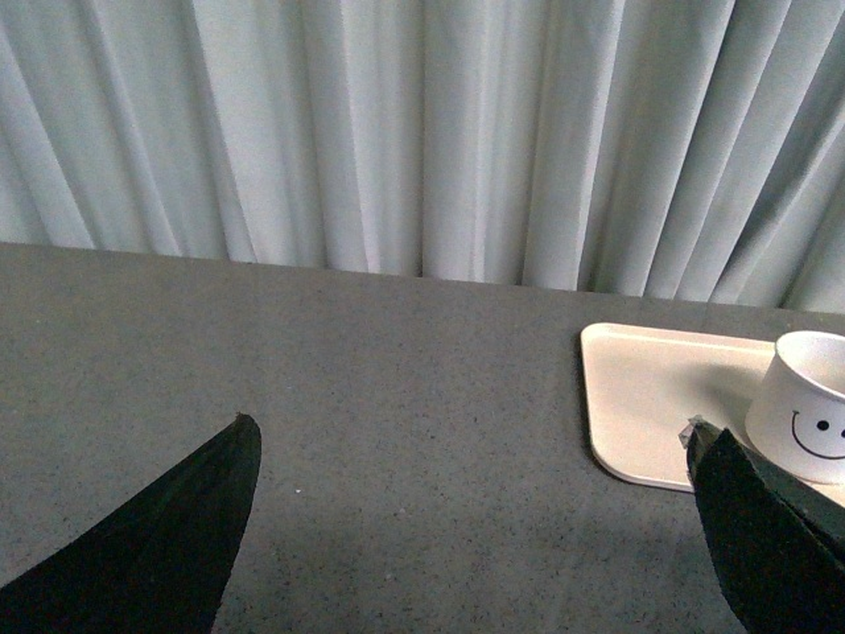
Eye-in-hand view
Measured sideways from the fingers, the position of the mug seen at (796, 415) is 25.5 centimeters to the right.
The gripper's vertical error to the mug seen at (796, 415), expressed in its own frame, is 16.9 centimeters down.
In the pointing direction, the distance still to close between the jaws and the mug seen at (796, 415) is 20.8 centimeters.
